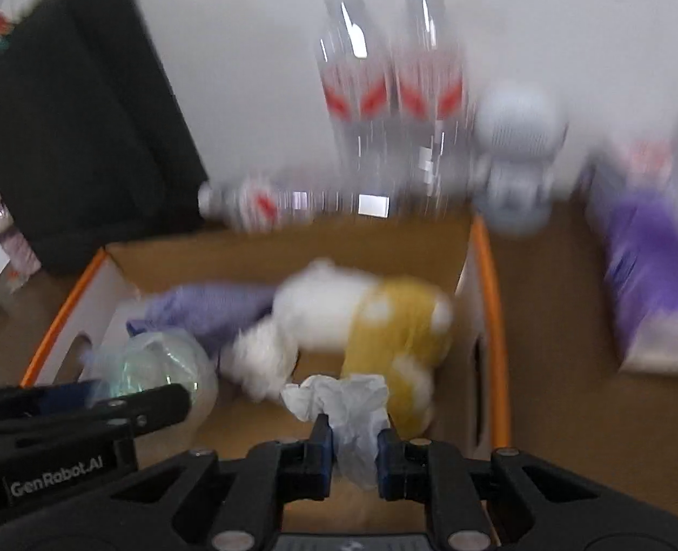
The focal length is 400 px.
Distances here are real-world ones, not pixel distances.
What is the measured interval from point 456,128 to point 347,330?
0.651ft

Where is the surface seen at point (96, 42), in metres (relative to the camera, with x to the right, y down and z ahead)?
(-0.220, -0.221, 0.273)

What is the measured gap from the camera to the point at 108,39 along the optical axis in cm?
28.6

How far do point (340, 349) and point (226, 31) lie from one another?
320mm

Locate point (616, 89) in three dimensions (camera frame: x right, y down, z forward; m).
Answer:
(0.260, -0.190, 0.289)

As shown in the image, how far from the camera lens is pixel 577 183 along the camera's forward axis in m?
0.375

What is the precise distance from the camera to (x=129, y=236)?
38.5cm

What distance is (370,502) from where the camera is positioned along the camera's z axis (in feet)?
0.669

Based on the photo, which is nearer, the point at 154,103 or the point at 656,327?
the point at 656,327

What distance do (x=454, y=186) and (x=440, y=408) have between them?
0.220 m

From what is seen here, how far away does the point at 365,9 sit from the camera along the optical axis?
0.282 meters

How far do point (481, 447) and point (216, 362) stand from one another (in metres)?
0.182

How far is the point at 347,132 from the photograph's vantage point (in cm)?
34.8

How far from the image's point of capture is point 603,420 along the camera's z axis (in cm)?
20.7

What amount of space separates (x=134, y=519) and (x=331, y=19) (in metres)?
0.348

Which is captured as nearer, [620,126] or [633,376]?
[633,376]

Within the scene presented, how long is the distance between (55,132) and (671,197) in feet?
1.736

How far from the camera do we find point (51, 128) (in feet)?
0.981

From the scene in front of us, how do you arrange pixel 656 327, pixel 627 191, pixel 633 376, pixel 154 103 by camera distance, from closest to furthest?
1. pixel 656 327
2. pixel 633 376
3. pixel 627 191
4. pixel 154 103

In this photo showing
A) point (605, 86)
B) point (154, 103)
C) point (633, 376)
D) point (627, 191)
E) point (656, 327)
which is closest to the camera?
point (656, 327)

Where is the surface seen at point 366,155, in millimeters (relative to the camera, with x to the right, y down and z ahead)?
(24, -112, 364)

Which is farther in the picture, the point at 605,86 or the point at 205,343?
the point at 605,86

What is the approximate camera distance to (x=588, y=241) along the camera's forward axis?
0.319 m
